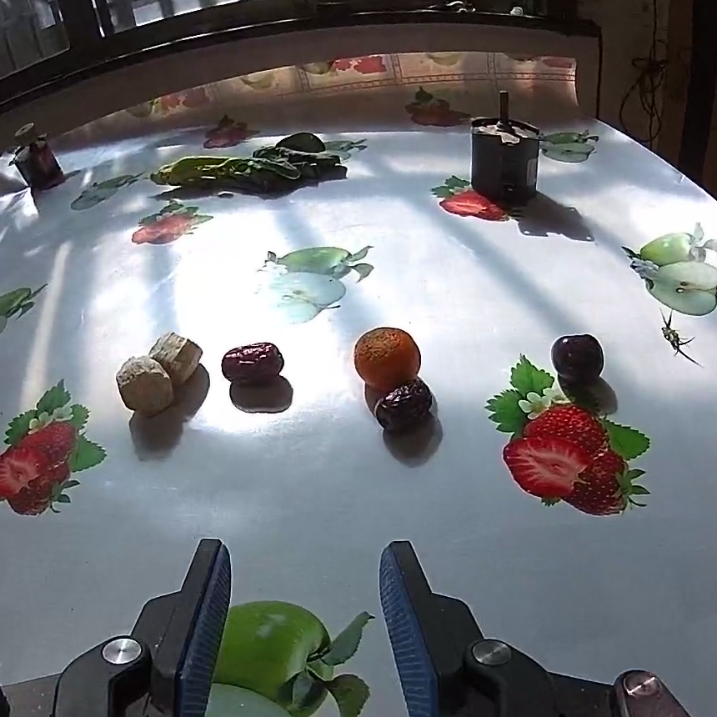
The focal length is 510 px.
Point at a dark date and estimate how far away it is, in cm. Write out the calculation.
Location: (401, 406)
Opposite edges: (379, 424), (432, 394)
Apparent size = sqrt((432 - 379)^2 + (424 - 394)^2) = 61 px
Physical size: about 2.7 cm
Distance = focal length * physical size / apparent size = 510 * 2.7 / 61 = 22.6 cm
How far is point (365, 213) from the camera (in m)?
0.382
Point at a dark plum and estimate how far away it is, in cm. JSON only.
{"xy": [576, 354], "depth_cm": 21.9}
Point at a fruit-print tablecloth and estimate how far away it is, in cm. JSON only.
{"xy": [476, 513], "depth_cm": 19.6}
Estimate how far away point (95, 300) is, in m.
0.353
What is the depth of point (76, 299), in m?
0.360
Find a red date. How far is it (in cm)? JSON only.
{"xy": [253, 363], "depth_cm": 25.4}
